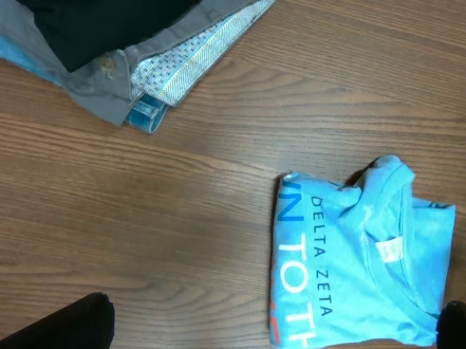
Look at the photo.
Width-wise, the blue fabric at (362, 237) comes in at 23 cm.
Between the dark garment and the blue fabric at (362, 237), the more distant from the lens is the blue fabric.
